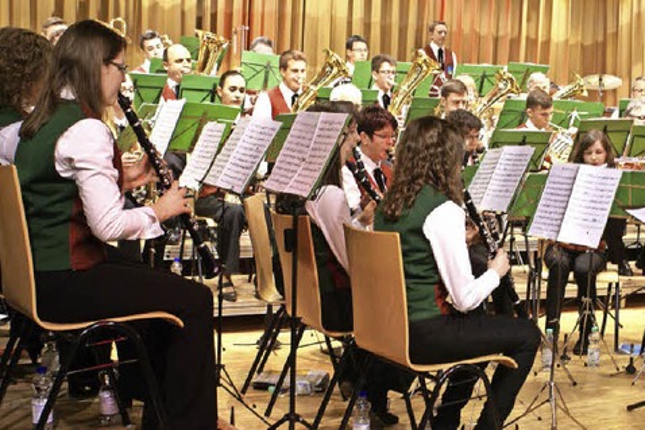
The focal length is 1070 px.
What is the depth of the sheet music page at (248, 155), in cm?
410.9
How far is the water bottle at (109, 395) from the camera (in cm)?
434.8
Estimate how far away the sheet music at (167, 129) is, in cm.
490.2
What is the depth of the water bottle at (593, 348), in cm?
591.0
